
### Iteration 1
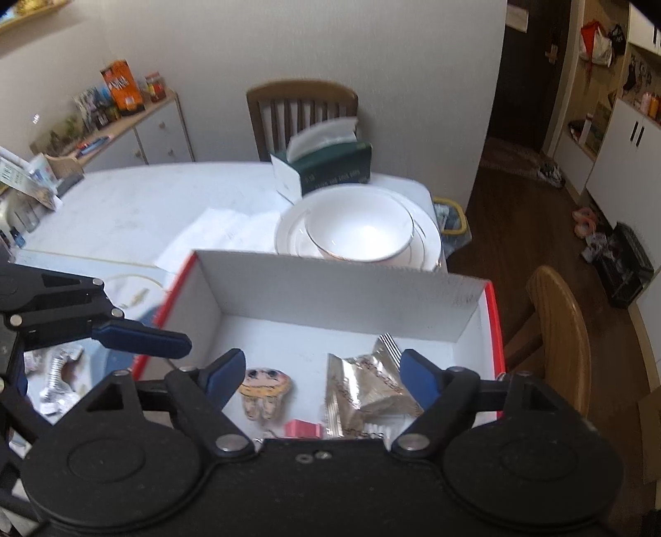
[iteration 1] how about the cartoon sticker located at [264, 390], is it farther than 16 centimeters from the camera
Yes.

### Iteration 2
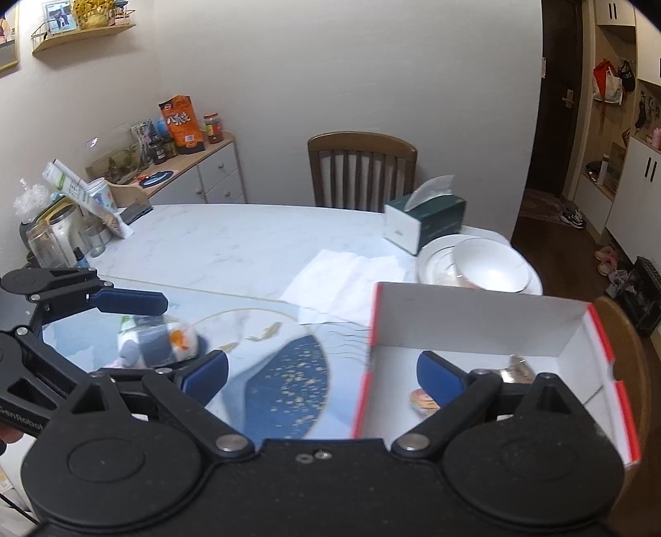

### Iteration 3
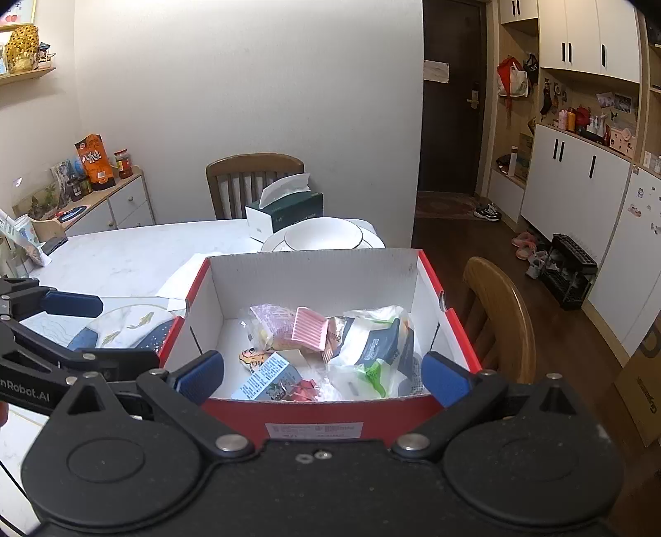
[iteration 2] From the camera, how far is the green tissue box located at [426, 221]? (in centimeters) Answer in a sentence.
The range from the camera to the green tissue box located at [426, 221] is 48.8 centimeters.
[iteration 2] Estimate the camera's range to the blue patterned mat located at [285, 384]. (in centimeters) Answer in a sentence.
The camera depth at the blue patterned mat located at [285, 384] is 35.4 centimeters.
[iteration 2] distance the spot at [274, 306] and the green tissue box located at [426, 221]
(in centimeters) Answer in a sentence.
From the spot at [274, 306] to the green tissue box located at [426, 221] it is 28.3 centimeters.
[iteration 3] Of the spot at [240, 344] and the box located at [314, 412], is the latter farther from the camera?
No.
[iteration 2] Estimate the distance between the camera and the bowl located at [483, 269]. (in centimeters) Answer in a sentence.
Judging by eye, the bowl located at [483, 269] is 39.2 centimeters from the camera.
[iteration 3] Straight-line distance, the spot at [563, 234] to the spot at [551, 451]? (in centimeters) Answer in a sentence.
The real-world distance between the spot at [563, 234] and the spot at [551, 451] is approximately 215.6 centimeters.
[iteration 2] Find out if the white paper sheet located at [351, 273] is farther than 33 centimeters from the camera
Yes.
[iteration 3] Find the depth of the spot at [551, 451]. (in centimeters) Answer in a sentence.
From the lens, the spot at [551, 451] is about 4.2 centimeters away.
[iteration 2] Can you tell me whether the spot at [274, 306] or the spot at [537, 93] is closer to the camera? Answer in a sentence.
Comparing how far the spot at [274, 306] and the spot at [537, 93] are from the camera, the nearer is the spot at [274, 306].
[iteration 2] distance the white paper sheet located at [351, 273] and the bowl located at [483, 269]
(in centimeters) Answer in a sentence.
The distance separating the white paper sheet located at [351, 273] and the bowl located at [483, 269] is roughly 20.8 centimeters.
